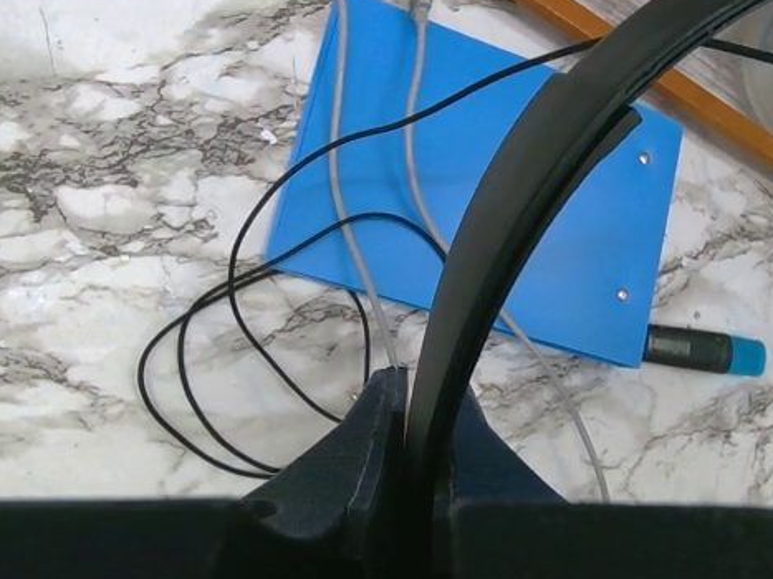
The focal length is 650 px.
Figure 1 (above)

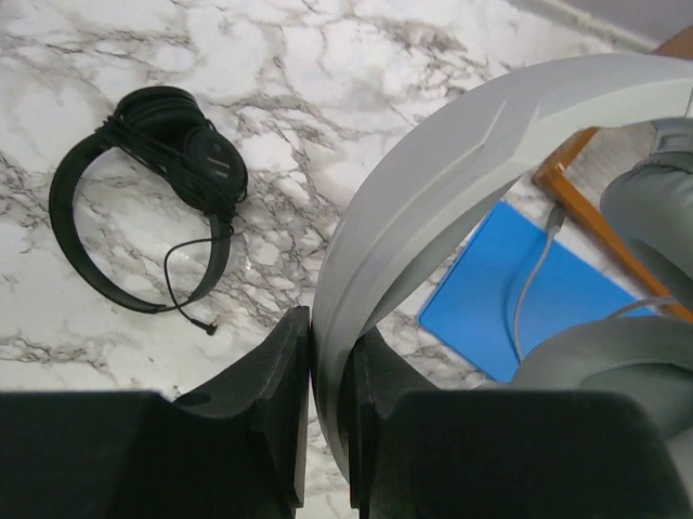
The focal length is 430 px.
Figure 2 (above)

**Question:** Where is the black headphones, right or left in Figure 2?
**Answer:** left

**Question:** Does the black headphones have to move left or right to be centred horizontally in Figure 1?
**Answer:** left

